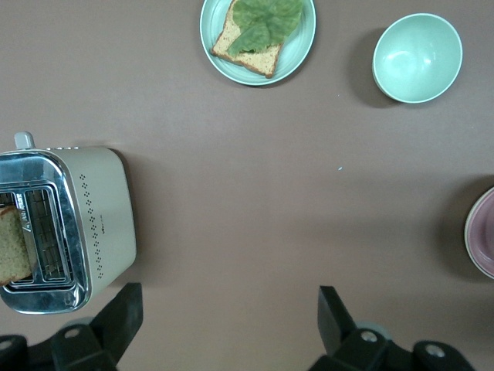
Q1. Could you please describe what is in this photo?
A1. A pale toaster with a shiny metal top sits at the left with a slice of bread in one of its slots. At the top is a light green plate holding bread with a green leaf on it, and to the right are an empty mint green bowl and part of a pink dish. Two dark gripper fingers reach in from the bottom edge.

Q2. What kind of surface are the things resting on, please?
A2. A plain, greyish-brown flat surface

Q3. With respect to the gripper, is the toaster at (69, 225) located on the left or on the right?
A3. left

